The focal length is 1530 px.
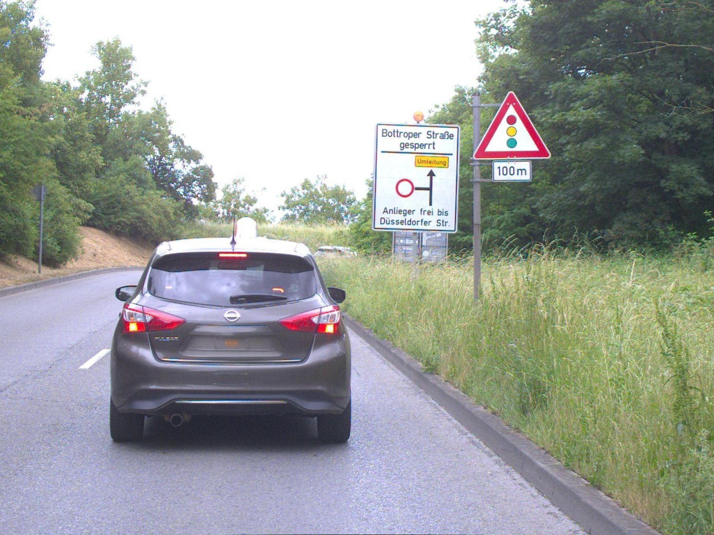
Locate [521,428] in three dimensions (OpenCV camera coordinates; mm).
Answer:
(1202, 1172, 11190)

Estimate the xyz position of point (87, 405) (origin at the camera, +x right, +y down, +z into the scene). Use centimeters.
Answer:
(-245, 125, 1388)

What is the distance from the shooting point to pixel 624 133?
1363 inches

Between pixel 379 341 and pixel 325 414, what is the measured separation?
1249cm

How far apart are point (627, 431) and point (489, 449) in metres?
2.38

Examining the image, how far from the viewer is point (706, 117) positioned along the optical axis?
3560 centimetres

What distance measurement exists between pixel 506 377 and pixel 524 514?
13.8 feet

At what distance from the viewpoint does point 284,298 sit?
1081 centimetres

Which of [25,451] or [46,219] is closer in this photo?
[25,451]

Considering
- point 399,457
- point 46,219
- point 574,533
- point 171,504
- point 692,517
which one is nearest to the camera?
point 692,517

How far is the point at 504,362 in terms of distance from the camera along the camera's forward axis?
42.9 ft

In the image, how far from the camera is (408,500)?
9153 mm

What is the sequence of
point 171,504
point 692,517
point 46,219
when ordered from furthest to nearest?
point 46,219
point 171,504
point 692,517

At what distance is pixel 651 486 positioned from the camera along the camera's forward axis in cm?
780

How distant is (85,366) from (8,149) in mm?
23401

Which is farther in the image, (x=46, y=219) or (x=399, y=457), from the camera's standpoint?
(x=46, y=219)

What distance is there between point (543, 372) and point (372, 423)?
86.7 inches

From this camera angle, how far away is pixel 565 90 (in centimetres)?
3714

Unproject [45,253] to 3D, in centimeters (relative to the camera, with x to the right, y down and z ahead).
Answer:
(-992, -44, 4861)

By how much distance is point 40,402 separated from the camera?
13995 mm

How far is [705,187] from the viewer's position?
35.2 meters

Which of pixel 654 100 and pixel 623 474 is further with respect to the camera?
pixel 654 100

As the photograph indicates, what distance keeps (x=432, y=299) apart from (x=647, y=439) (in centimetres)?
1307
